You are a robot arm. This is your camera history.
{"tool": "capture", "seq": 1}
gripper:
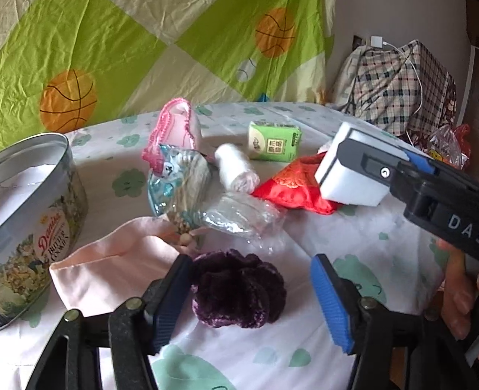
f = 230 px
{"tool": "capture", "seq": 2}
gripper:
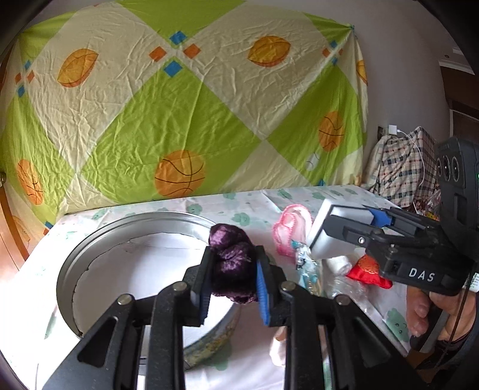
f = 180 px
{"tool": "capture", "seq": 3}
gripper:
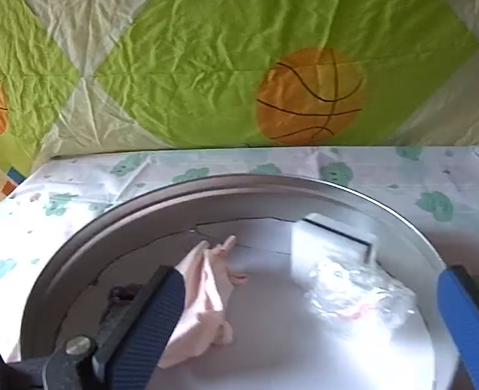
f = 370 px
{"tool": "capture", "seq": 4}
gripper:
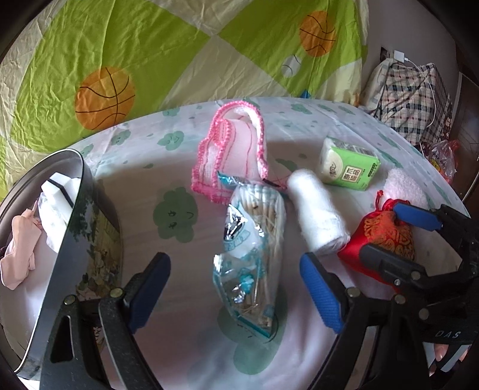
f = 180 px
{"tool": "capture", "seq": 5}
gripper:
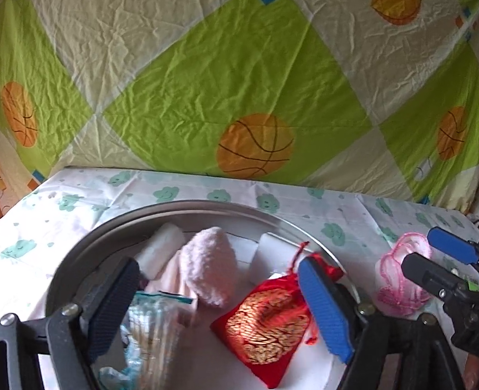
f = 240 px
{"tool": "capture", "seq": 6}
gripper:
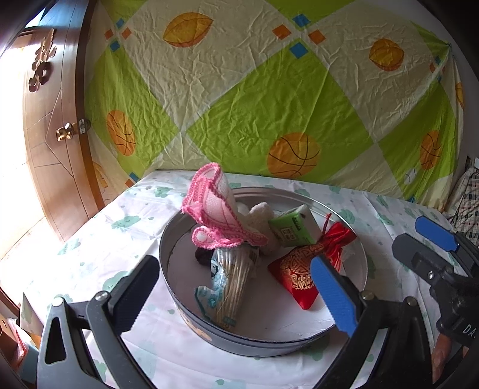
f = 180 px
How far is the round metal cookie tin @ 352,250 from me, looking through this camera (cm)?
20.4
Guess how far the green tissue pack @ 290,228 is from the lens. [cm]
22.9
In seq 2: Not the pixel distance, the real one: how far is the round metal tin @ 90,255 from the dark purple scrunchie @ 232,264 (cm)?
29.3
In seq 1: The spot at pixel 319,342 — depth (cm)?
11.1
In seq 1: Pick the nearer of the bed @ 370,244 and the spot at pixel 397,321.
spot at pixel 397,321
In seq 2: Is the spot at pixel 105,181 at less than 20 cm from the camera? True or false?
false
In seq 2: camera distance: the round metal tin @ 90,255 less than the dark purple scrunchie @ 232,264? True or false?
false
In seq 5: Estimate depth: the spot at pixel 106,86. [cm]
36.7
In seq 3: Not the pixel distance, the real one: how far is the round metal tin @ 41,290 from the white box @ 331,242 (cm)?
20.7
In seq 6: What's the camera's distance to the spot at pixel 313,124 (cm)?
40.7
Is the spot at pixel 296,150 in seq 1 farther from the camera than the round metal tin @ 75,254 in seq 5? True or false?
true
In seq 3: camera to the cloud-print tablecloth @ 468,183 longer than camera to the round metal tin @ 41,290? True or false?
true
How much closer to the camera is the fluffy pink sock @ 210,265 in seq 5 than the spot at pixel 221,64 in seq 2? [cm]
18.3
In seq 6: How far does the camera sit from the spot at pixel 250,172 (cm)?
52.9
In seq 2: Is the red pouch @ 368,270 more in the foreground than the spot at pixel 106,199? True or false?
true
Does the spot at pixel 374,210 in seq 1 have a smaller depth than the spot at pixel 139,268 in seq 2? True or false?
true
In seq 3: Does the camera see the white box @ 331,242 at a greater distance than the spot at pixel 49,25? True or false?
false
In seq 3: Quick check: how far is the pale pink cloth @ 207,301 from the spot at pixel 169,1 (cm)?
36.3
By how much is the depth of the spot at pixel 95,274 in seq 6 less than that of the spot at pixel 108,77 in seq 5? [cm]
14.3
